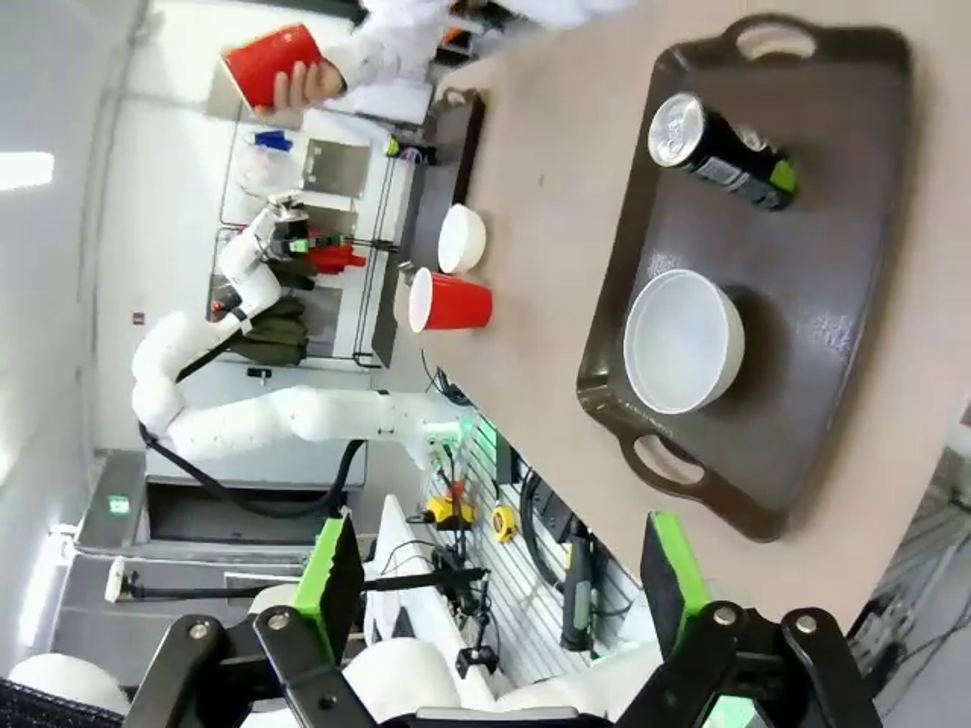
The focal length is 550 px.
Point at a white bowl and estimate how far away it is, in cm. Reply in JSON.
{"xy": [683, 334], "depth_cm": 45.0}
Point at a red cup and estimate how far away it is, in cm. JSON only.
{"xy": [443, 302], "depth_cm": 78.4}
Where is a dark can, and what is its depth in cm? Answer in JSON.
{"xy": [692, 140], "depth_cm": 31.4}
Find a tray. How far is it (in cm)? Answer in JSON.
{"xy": [800, 272], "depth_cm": 36.3}
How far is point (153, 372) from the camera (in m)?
1.010
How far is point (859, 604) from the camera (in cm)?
29.0
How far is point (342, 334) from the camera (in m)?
4.747
